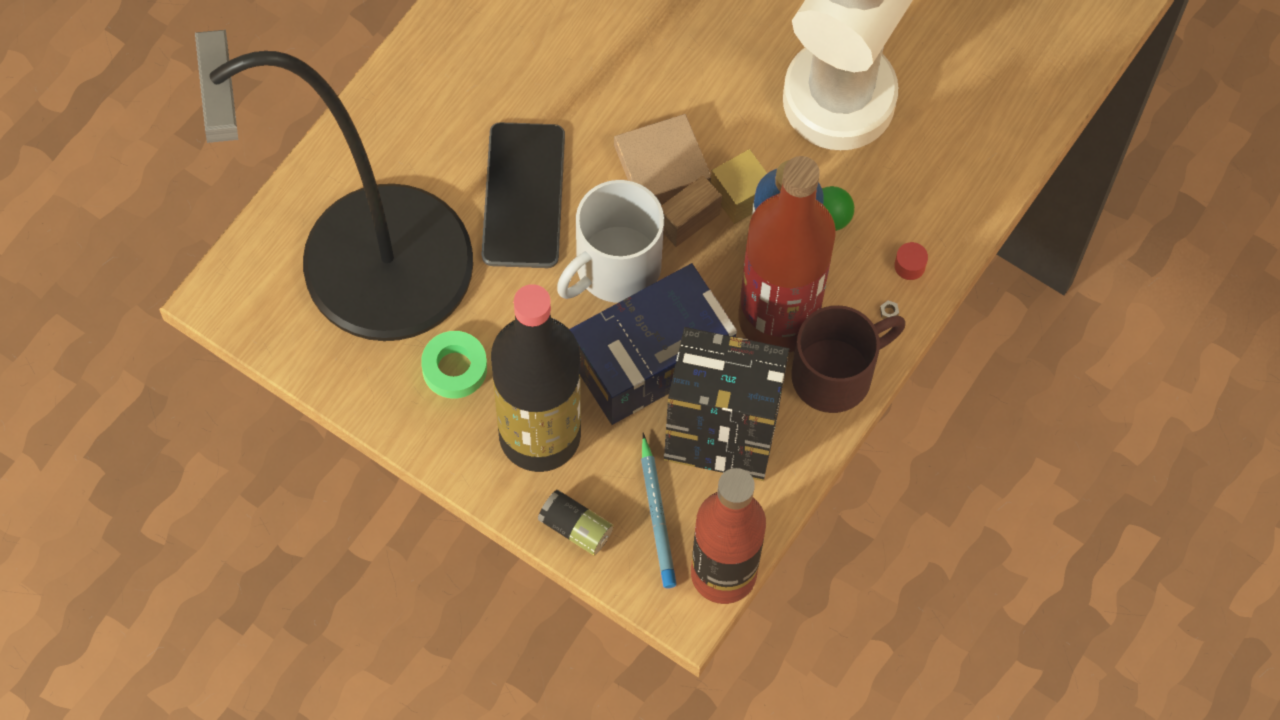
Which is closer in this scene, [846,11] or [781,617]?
[846,11]

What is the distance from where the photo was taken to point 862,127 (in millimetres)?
2477

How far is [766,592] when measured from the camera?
3.111 meters

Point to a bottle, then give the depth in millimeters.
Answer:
(786,258), 2243 millimeters

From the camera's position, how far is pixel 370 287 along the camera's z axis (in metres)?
2.424

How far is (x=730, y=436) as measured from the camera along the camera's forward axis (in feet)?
7.509

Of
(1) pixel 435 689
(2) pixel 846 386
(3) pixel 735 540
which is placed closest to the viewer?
(3) pixel 735 540

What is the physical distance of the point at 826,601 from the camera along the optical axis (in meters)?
3.107

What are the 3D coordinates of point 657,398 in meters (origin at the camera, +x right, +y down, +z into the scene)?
(0.016, 0.036, 2.399)

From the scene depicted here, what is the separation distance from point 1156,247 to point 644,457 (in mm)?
1154

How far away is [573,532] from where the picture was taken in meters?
2.324

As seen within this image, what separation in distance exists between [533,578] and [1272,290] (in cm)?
100.2

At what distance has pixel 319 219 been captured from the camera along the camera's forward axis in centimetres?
245.3

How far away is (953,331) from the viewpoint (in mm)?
3245

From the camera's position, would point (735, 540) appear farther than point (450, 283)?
No

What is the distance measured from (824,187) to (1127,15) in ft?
1.223

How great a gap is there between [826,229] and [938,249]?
0.254 m

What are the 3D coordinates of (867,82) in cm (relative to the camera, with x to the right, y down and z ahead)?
(21.4, -26.1, 243.7)
